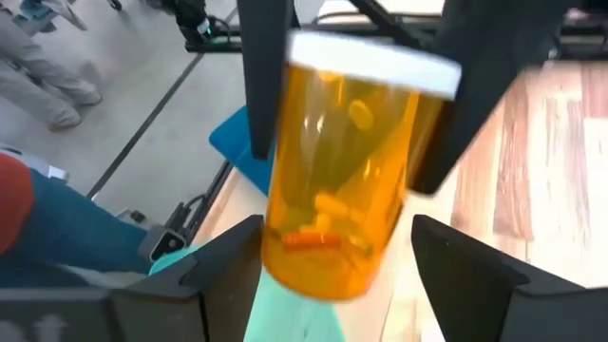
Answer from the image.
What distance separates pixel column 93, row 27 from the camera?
about 126.4in
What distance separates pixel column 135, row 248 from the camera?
about 34.8in
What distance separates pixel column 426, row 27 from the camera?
about 22.0in
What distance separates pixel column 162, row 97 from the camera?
about 86.4in
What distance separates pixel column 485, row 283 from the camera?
about 2.5in
